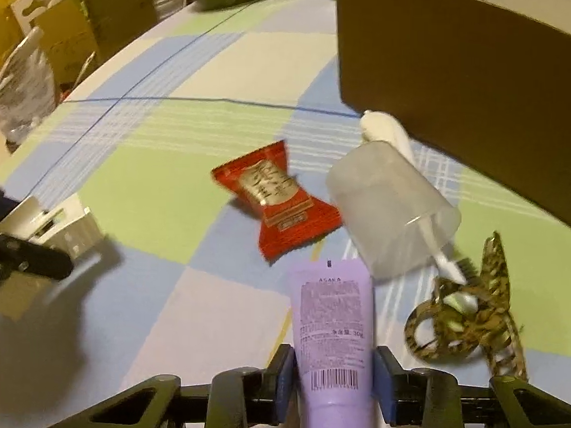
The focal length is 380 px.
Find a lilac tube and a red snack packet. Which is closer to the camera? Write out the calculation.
Lilac tube: pixel (329, 293), depth ≈ 13.0 cm
Red snack packet: pixel (293, 216), depth ≈ 20.4 cm
Depths: 13.0 < 20.4
Answer: lilac tube
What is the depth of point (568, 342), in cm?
16.8
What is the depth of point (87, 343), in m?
0.179
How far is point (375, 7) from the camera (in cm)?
20.4
